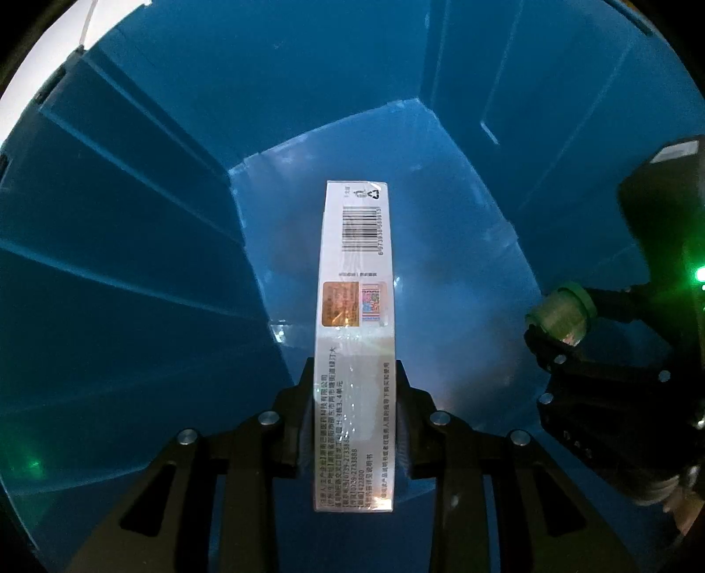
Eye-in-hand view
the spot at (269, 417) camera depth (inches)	3
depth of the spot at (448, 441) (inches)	3
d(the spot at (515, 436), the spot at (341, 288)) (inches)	3
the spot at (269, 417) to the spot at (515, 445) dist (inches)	3
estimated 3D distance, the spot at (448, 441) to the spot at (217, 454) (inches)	3
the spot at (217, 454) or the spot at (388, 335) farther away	spot at (388, 335)
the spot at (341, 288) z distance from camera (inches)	4
